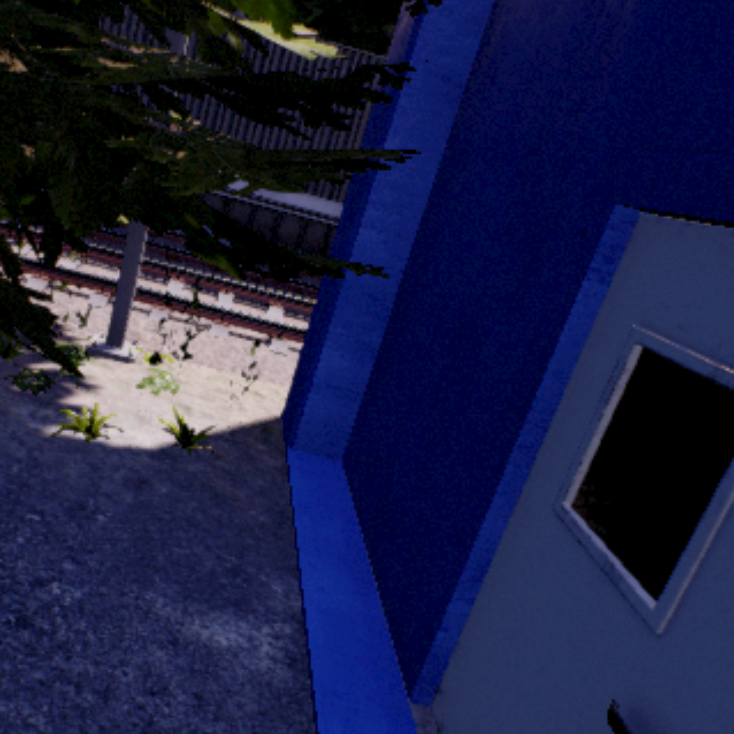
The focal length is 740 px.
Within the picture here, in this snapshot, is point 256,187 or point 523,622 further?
point 523,622

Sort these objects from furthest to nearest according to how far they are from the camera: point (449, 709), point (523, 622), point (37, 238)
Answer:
point (37, 238) > point (449, 709) > point (523, 622)

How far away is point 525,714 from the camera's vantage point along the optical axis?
9.53 ft

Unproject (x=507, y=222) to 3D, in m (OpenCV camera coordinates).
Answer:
(0.72, -0.77, 4.22)

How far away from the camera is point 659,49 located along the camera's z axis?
10.4 feet

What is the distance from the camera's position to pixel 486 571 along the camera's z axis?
11.6 feet

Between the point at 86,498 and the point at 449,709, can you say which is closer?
the point at 449,709

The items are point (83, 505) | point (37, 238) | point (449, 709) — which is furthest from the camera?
point (37, 238)

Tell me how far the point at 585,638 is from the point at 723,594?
0.65m

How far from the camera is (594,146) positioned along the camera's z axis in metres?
3.46

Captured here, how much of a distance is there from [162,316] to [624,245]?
6.66 metres

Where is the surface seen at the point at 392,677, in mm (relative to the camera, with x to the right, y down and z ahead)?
(115, 1634, 3846)

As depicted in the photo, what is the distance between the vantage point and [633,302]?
3.02m

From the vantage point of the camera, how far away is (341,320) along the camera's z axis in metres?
6.19

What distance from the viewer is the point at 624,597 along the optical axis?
8.31 ft

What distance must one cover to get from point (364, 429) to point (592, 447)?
125 inches

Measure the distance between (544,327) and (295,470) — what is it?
3109mm

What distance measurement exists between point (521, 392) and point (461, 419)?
2.14 feet

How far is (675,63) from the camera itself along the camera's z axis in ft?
9.88

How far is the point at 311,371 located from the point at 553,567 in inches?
141

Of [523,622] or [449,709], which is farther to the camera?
[449,709]

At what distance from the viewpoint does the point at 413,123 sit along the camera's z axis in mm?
5846

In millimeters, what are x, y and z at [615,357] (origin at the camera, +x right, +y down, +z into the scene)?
(919, -24, 3033)
